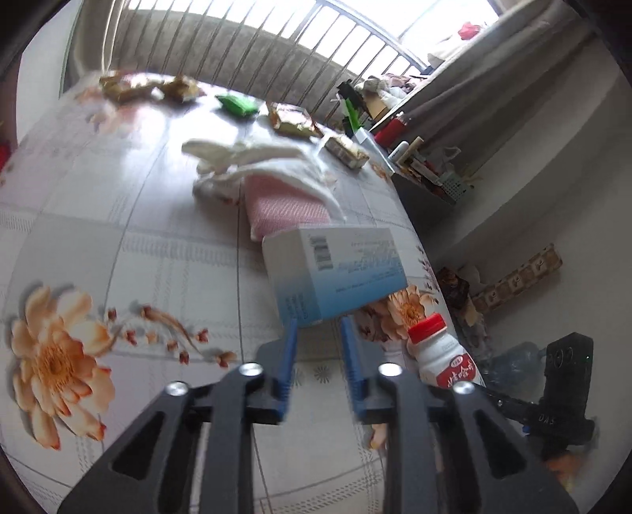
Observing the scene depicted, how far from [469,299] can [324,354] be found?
1388 millimetres

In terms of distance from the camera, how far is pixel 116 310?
0.388 ft

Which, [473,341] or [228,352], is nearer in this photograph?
[228,352]

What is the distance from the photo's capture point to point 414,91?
2.696 feet

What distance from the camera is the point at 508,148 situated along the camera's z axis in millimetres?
931

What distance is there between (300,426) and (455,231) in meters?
1.393

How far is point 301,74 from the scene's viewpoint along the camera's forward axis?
4.873 ft

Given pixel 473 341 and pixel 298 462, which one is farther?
pixel 473 341

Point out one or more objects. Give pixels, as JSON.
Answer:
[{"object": "blue-and-white carton", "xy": [336, 273]}]

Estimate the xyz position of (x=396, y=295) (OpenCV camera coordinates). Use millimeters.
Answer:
(97, 36, 282)

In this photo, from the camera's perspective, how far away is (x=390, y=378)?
76 mm

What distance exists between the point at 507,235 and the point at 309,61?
1934 millimetres

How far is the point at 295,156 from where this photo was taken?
253 mm

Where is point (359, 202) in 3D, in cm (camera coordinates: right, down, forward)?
(6.6, -9.8, 36.3)

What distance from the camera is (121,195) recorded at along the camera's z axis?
159mm

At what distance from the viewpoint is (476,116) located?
903 millimetres

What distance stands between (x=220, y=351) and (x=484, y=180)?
4.867 ft

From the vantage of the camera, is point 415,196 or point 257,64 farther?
point 257,64
